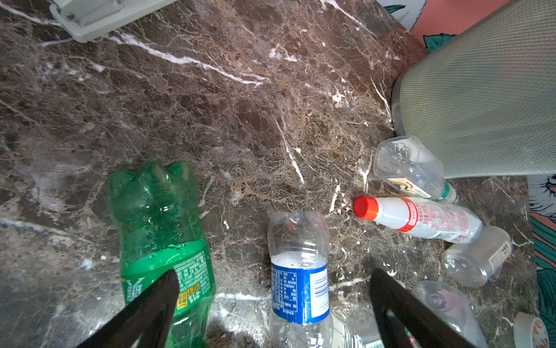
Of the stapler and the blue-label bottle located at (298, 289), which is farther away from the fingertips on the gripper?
The stapler.
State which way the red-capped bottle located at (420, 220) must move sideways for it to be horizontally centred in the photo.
Left.
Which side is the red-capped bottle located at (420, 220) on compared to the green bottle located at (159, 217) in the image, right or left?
Right.
